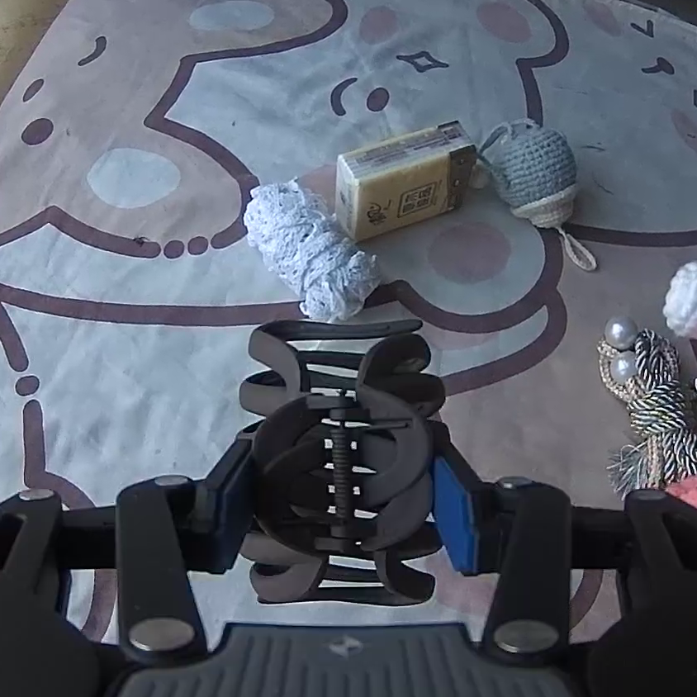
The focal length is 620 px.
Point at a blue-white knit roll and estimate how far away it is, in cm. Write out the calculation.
Position in the image: (313, 251)
Edge pixels: (253, 192), (361, 308)
Apparent size = sqrt((361 - 253)**2 + (308 - 192)**2) = 158 px
Physical size ~ 8.4 cm
Distance from the camera = focal length * physical size / apparent size = 620 * 8.4 / 158 = 33.0 cm
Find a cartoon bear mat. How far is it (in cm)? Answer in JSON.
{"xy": [57, 354], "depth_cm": 31.9}
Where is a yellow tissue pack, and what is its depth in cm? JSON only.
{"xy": [404, 189], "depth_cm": 32.5}
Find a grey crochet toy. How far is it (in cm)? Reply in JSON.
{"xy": [536, 173], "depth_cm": 33.4}
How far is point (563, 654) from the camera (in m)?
0.058
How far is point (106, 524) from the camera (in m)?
0.092
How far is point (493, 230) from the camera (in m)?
0.365
